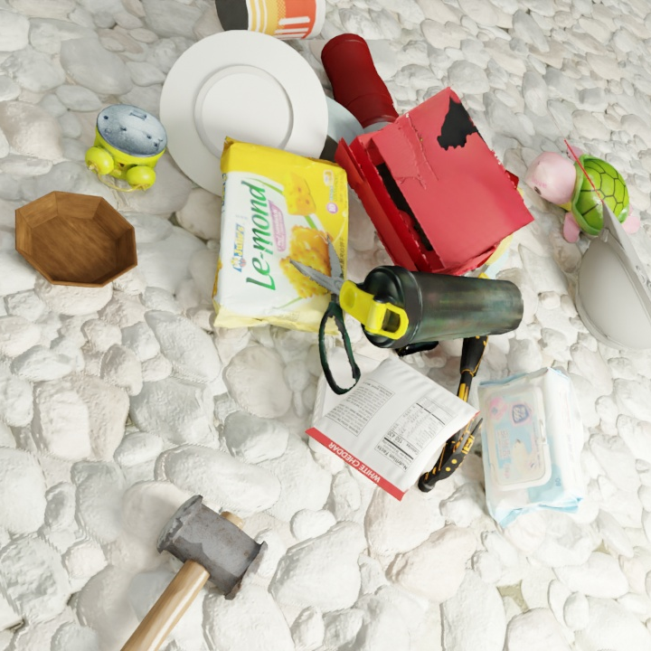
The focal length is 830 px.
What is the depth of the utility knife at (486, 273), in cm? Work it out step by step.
Edges: (500, 242), (499, 334)
Physical size across the line of sight ≈ 13.3 cm
Apparent size = √((500 - 499)² + (334 - 242)²) = 92 px
Depth = focal length × physical size / apparent size = 830 × 13.3 / 92 = 120.0 cm
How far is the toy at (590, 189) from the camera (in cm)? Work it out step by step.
Edges: (567, 141), (629, 233)
Physical size across the line of sight ≈ 18.7 cm
Apparent size = √((629 - 567)² + (233 - 141)²) = 111 px
Depth = focal length × physical size / apparent size = 830 × 18.7 / 111 = 139.8 cm
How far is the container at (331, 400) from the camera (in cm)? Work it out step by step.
Edges: (374, 358), (318, 461)
Physical size across the line of sight ≈ 13.6 cm
Apparent size = √((374 - 318)² + (461 - 358)²) = 117 px
Depth = focal length × physical size / apparent size = 830 × 13.6 / 117 = 96.5 cm
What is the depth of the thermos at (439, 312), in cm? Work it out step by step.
Edges: (364, 326), (523, 304)
Physical size across the line of sight ≈ 19.0 cm
Apparent size = √((523 - 364)² + (326 - 304)²) = 161 px
Depth = focal length × physical size / apparent size = 830 × 19.0 / 161 = 98.0 cm
